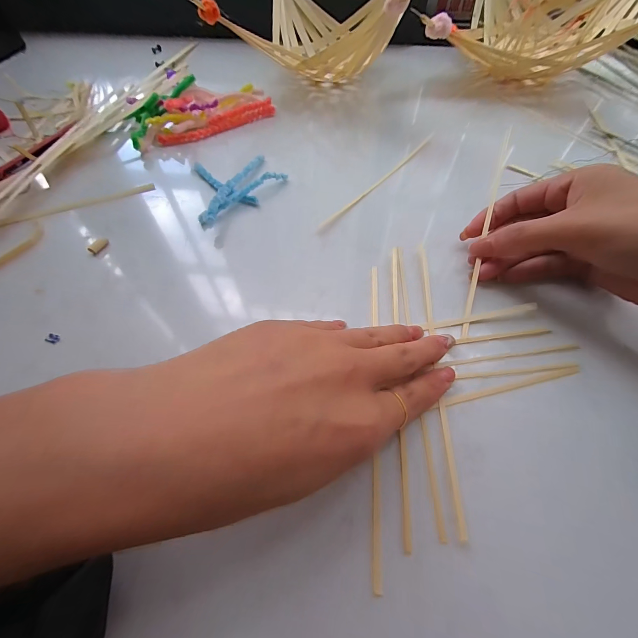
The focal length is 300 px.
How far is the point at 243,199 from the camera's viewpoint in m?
0.248

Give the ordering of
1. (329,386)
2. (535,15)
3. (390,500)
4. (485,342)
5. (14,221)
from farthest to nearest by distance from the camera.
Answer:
(535,15) > (14,221) > (485,342) > (390,500) > (329,386)

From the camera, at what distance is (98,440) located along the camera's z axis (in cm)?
7.5

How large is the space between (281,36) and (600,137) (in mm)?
374

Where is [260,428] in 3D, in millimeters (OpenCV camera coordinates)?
(-18, 34, 93)

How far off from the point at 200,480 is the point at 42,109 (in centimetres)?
47.5

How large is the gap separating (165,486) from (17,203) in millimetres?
294

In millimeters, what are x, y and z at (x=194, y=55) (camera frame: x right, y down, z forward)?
(-183, -388, 444)

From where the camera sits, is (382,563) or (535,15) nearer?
(382,563)

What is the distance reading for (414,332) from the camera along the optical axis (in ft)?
0.584

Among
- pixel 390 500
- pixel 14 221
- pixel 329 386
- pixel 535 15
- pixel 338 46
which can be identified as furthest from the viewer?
pixel 535 15

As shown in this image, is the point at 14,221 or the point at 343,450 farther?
the point at 14,221

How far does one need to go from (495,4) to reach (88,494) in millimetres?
601

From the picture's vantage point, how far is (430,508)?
0.446ft

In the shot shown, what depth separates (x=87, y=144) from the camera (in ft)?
0.973

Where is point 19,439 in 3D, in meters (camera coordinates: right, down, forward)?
(-0.076, 0.031, 0.077)

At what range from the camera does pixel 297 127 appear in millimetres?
371

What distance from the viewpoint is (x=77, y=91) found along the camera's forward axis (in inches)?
14.21

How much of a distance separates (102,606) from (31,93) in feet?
1.698

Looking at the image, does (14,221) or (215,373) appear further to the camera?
(14,221)

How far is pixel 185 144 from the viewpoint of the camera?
30.6 cm

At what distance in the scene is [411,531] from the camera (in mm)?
131

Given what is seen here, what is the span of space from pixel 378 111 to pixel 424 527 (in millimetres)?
418
